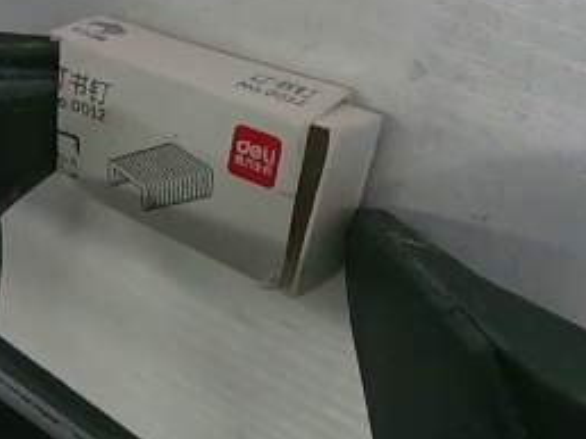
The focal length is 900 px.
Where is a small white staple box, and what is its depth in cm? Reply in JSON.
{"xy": [244, 158], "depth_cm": 13.9}
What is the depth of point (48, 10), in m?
0.183
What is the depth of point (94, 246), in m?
0.195
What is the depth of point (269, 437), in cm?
17.8
